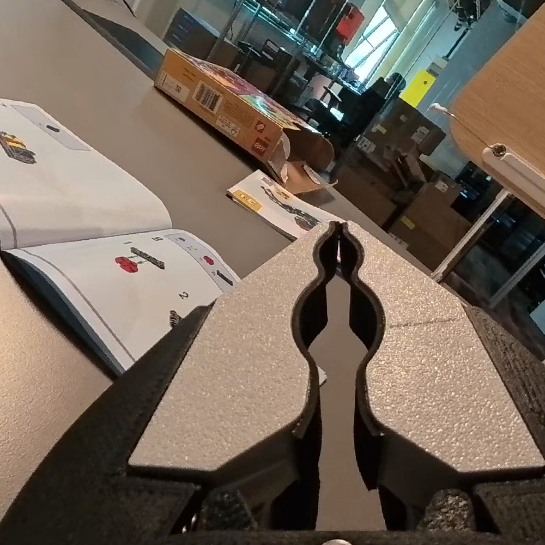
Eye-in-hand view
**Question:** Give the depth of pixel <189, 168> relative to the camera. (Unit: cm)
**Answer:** Approx. 39.1 cm.

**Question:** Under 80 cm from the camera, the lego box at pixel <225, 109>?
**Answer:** Yes.

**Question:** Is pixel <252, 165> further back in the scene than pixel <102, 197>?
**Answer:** Yes.

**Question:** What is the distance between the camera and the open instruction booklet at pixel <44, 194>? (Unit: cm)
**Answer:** Approx. 23.5 cm.

